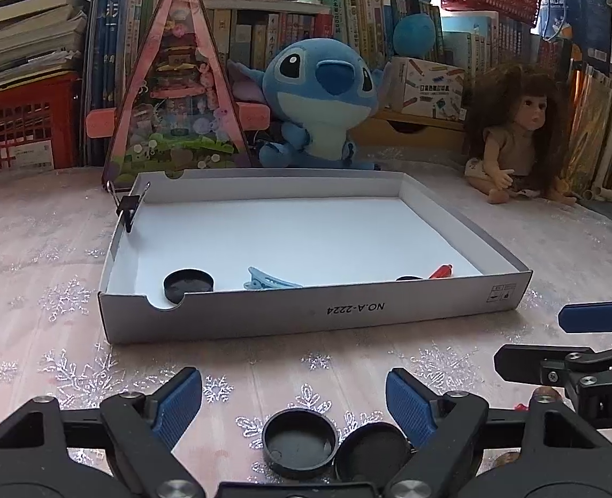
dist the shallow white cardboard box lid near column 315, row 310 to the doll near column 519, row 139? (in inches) ~20.5 inches
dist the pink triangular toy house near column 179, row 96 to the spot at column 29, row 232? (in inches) ~8.9 inches
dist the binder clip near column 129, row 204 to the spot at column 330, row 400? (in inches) ~8.6 inches
